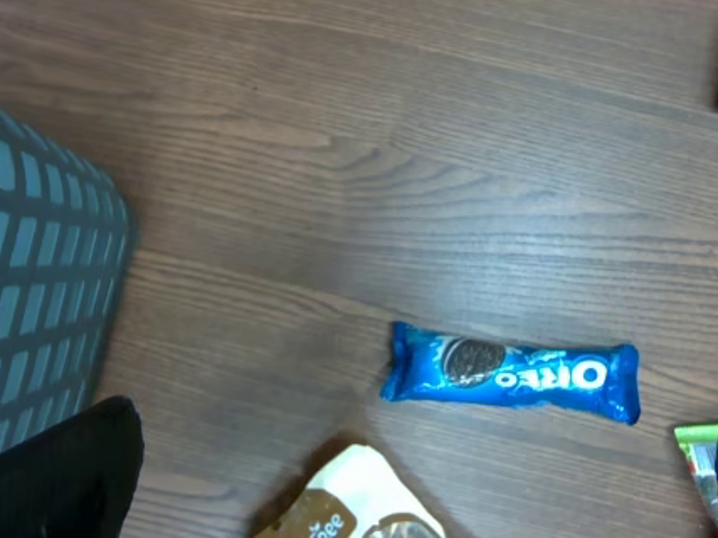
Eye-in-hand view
Looking down the gripper's axis, the fingertips are behind the grey gridded bin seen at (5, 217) by 6 inches.
To aim the arm at the barcode, jog it 2 inches to the right and 0 inches down.
From the hand's current position, the grey gridded bin is to the left.
